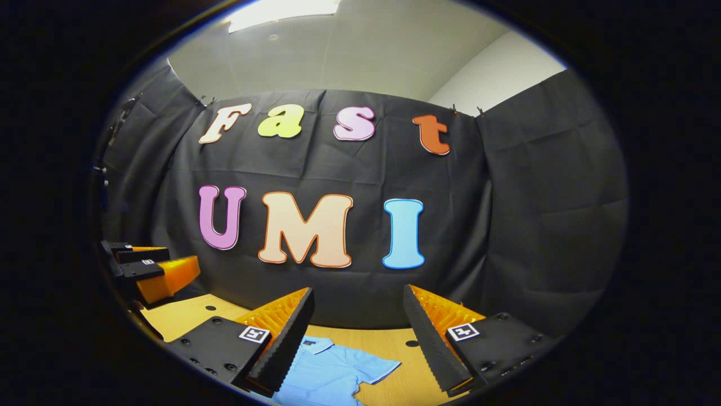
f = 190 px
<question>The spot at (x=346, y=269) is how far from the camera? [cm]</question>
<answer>61.6</answer>
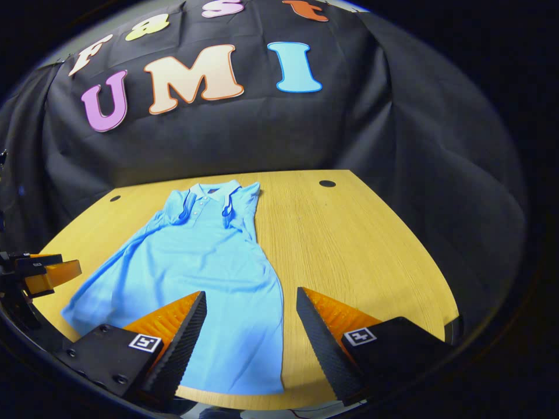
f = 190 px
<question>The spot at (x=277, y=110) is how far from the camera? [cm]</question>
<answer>56.9</answer>
